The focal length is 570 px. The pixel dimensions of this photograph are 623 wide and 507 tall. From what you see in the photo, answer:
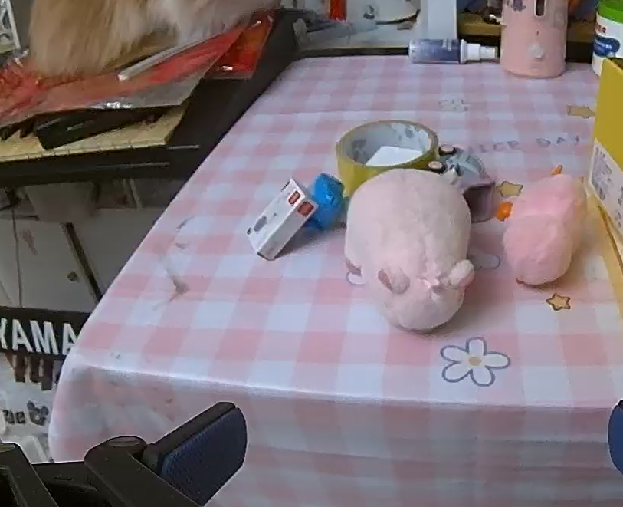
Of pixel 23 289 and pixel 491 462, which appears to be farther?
pixel 23 289

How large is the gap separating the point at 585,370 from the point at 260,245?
0.788 ft

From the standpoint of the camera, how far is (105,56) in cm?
68.2

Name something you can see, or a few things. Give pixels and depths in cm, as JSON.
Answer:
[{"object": "blue toy", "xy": [327, 198], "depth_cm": 41.6}, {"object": "smaller pink plush", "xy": [547, 227], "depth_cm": 33.2}, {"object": "small white carton", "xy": [283, 219], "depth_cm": 41.2}, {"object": "keyboard", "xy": [7, 139], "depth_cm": 70.7}, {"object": "spray bottle", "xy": [451, 51], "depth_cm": 71.7}, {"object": "pink canister", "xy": [534, 12], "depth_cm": 61.7}]

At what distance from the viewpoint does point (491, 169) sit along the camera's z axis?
493mm

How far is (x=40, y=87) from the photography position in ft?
2.32

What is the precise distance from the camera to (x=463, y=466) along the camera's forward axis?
32.2 cm

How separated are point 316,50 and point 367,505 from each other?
691 millimetres

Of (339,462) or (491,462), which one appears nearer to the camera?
(491,462)

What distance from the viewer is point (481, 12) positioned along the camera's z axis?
2.561 feet

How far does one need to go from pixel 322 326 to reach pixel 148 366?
116 mm

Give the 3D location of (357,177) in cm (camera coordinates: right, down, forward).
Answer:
(3.5, -5.9, 44.7)

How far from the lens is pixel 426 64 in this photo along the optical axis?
0.74 meters

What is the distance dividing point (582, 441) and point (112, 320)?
0.32 metres

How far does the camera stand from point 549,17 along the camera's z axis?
2.026 feet

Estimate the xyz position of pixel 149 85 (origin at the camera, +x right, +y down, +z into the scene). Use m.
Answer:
(-0.190, -0.187, 0.616)

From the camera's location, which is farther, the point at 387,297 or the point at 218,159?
the point at 218,159

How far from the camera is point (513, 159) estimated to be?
50.2cm
